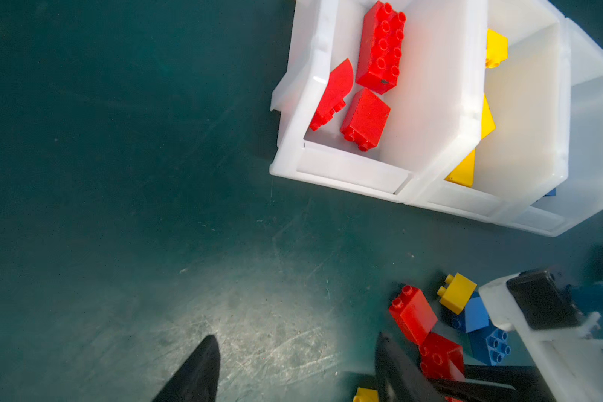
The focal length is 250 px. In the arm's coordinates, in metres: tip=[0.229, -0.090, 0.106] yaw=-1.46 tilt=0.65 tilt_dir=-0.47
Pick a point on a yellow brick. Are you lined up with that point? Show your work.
Yellow brick: at (455, 295)
Spot straight below the gripper: (240, 276)
Gap right in the image ≈ 0.209 m
Gap up in the image ≈ -0.035 m
Image right, in the arm's axes = (cos(yaw), sin(yaw)) = (cos(-1.46), sin(-1.46)) = (0.111, -0.994)
Image up, in the arm's axes = (-sin(yaw), cos(yaw)) = (0.994, 0.111)
Move = gap right · image right + gap up · image up = 0.209 · (0.111, -0.994) + (-0.035) · (0.994, 0.111) = (-0.012, -0.212) m
Target = tip + move = (0.229, -0.090) + (-0.012, -0.212) = (0.217, -0.302) m
Length of the move = √((-0.012)² + (-0.212)²) = 0.212 m
Lined up (within 0.02 m)? 0.212 ≥ 0.02, so no
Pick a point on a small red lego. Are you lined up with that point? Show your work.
Small red lego: at (367, 115)
Spot straight below the gripper: (240, 276)
Gap right in the image ≈ 0.101 m
Gap up in the image ≈ 0.119 m
Image right, in the arm's axes = (cos(yaw), sin(yaw)) = (cos(-1.46), sin(-1.46)) = (0.111, -0.994)
Image up, in the arm's axes = (-sin(yaw), cos(yaw)) = (0.994, 0.111)
Move = gap right · image right + gap up · image up = 0.101 · (0.111, -0.994) + 0.119 · (0.994, 0.111) = (0.129, -0.087) m
Target = tip + move = (0.229, -0.090) + (0.129, -0.087) = (0.358, -0.177) m
Length of the move = √(0.129² + (-0.087)²) = 0.156 m
Lined up (within 0.02 m)? 0.156 ≥ 0.02, so no
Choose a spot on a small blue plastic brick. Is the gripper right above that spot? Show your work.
Small blue plastic brick: at (490, 340)
Spot straight below the gripper: (240, 276)
Gap right in the image ≈ 0.259 m
Gap up in the image ≈ -0.083 m
Image right, in the arm's axes = (cos(yaw), sin(yaw)) = (cos(-1.46), sin(-1.46)) = (0.111, -0.994)
Image up, in the arm's axes = (-sin(yaw), cos(yaw)) = (0.994, 0.111)
Move = gap right · image right + gap up · image up = 0.259 · (0.111, -0.994) + (-0.083) · (0.994, 0.111) = (-0.054, -0.267) m
Target = tip + move = (0.229, -0.090) + (-0.054, -0.267) = (0.175, -0.357) m
Length of the move = √((-0.054)² + (-0.267)²) = 0.272 m
Lined up (within 0.02 m)? 0.272 ≥ 0.02, so no
